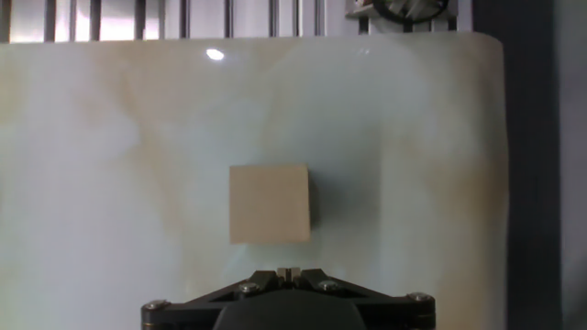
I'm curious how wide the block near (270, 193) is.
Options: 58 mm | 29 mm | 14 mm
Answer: 58 mm
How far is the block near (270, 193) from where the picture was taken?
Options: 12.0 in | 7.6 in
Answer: 12.0 in
